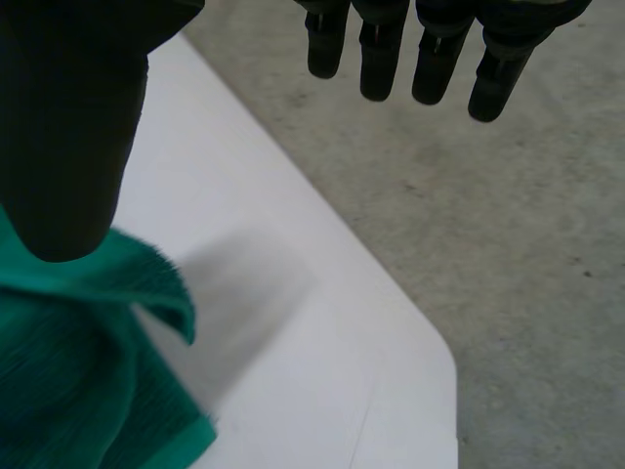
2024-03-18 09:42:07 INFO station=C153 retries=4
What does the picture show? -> A wrist-camera view shows black robotic fingers above a white surface with a green cloth on it, and a speckled grey floor beyond.
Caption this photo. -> Black robot fingers hover near a green cloth on a white table.
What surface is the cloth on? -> A smooth white tabletop
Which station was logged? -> The logged station is C153.
Give the 3D distance separating the grey floor seen at column 508, row 254 and the surface at column 411, row 214. Tell me briefly. -> Somewhere around 14.1 centimetres.
